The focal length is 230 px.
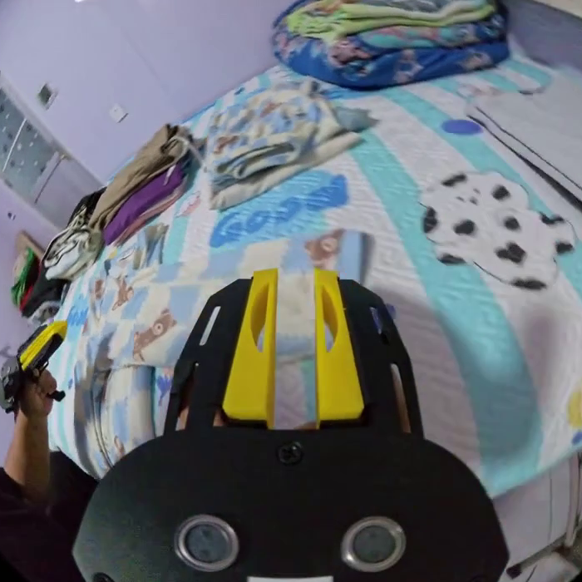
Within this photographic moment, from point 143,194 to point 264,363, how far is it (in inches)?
24.93

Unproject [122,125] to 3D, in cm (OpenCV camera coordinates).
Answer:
(-106.6, -100.1, 100.7)

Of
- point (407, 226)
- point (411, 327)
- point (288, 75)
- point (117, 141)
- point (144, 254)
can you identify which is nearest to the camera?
point (411, 327)

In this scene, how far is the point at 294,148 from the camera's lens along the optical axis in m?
0.336

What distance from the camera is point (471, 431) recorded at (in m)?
0.135

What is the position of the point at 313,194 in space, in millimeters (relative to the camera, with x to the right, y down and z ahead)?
(34, -146, 333)

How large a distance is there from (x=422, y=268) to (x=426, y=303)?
0.133ft

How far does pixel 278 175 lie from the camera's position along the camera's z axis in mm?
372

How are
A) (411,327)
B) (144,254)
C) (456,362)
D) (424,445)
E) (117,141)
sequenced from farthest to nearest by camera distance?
(117,141), (144,254), (411,327), (456,362), (424,445)

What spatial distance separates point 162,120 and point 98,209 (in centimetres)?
96.3

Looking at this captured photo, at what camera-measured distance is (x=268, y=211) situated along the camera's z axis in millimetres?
362

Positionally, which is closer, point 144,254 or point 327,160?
point 327,160

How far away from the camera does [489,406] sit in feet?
0.443

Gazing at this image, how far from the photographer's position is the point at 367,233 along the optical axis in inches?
10.47

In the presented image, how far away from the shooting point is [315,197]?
32.8 centimetres

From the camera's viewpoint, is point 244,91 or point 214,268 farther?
point 244,91

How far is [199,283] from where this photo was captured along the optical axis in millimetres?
340

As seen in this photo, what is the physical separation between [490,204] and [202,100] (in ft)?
4.812

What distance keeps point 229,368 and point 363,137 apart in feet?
1.419

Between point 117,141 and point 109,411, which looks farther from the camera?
point 117,141

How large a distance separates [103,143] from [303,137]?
64.10 inches

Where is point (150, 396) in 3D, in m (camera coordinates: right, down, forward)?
(-0.195, 0.150, 0.279)

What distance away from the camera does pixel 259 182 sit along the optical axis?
1.250 ft
